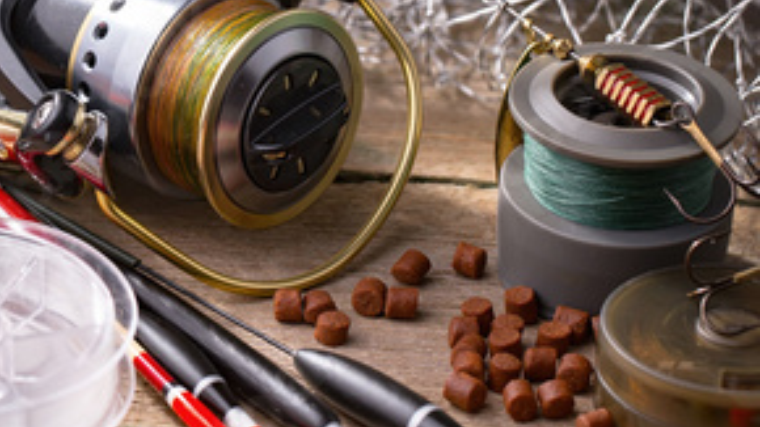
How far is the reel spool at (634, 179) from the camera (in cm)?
51.1
